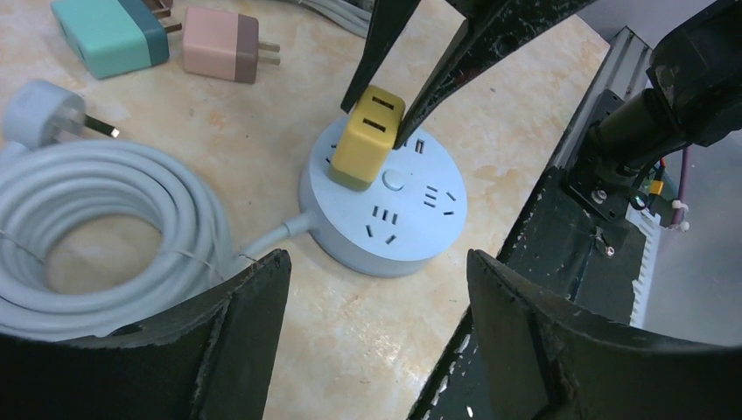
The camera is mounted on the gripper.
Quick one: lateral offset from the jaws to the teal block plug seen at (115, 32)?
left by 15.0 centimetres
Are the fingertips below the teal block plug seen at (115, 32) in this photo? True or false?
true
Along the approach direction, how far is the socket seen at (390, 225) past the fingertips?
5.7 centimetres
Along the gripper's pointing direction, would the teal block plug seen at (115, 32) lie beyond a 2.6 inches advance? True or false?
true
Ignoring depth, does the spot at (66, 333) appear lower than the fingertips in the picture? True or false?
true
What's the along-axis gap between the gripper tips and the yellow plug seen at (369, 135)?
6.8 centimetres
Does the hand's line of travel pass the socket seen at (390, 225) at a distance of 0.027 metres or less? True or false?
false
